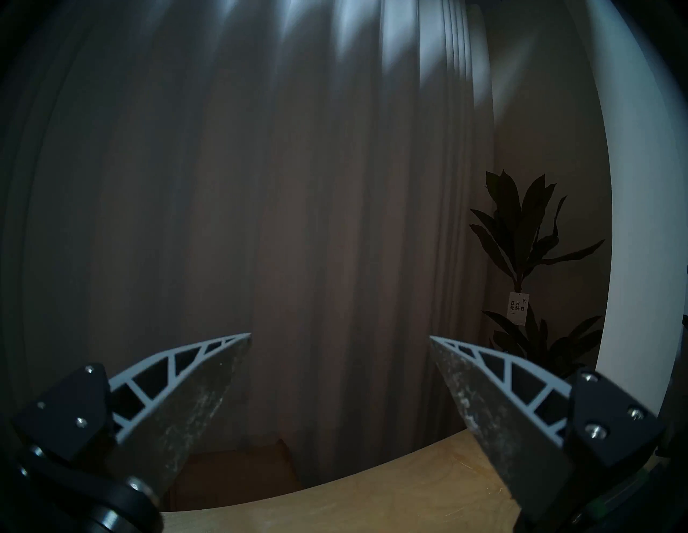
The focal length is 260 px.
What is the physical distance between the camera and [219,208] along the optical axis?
0.772 metres

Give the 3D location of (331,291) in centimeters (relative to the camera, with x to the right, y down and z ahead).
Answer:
(-3.0, 9.7, 92.9)

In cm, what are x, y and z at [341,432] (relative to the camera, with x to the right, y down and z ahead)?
(0.4, 65.8, 97.5)

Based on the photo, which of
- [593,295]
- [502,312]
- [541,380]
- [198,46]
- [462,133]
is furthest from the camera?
[502,312]

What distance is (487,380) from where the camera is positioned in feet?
0.239

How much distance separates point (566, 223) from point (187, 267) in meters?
1.571

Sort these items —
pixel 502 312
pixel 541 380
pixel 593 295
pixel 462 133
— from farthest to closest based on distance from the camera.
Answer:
pixel 502 312, pixel 462 133, pixel 593 295, pixel 541 380

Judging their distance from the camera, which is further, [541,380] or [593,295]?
[593,295]

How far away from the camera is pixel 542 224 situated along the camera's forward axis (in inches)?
46.34

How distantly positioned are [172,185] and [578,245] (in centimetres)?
161.7

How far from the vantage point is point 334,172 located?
91.3 centimetres

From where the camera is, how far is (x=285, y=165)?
84.9cm

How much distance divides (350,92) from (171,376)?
111.0 cm

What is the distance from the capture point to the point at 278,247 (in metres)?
0.854

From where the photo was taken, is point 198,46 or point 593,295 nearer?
point 198,46

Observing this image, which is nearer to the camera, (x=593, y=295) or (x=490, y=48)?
(x=593, y=295)

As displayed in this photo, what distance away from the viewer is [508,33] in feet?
4.231

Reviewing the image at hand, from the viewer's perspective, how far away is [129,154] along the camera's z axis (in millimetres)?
636

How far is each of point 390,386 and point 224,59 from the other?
1.378m

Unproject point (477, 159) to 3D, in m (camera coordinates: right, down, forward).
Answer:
(0.715, -0.548, 1.285)

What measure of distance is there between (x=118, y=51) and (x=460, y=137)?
4.623ft

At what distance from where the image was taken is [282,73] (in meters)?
0.845

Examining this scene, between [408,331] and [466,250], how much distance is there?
51.1 centimetres
